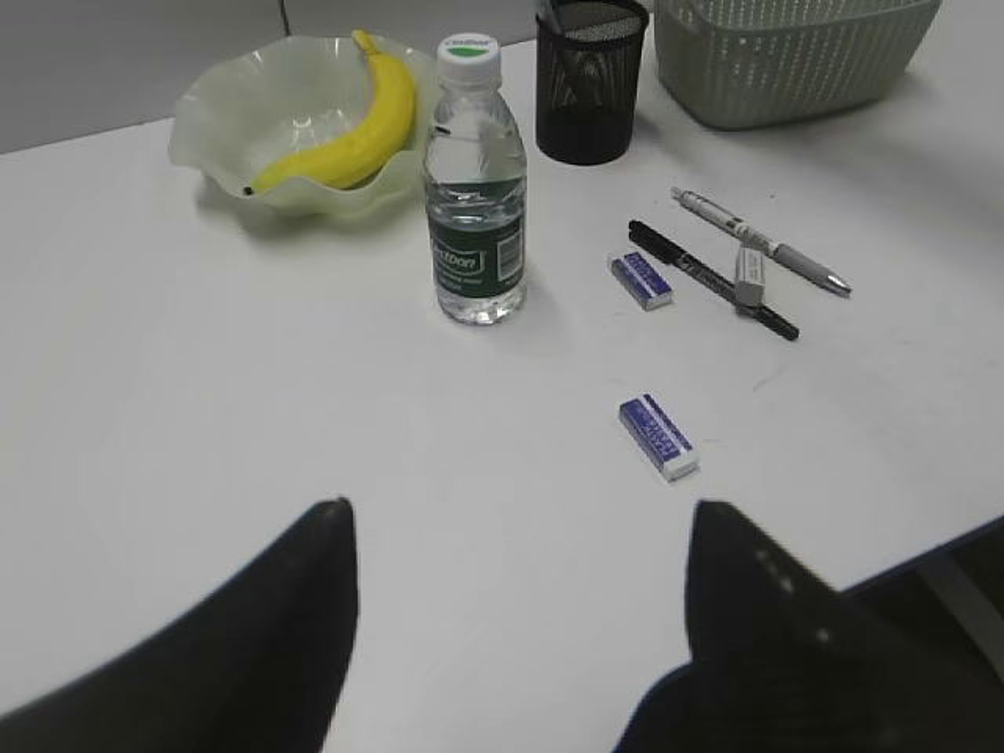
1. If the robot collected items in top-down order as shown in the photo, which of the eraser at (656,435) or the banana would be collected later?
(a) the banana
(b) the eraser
b
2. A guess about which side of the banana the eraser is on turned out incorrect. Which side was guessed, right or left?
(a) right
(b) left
b
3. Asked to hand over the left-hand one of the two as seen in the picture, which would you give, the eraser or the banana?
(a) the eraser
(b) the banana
b
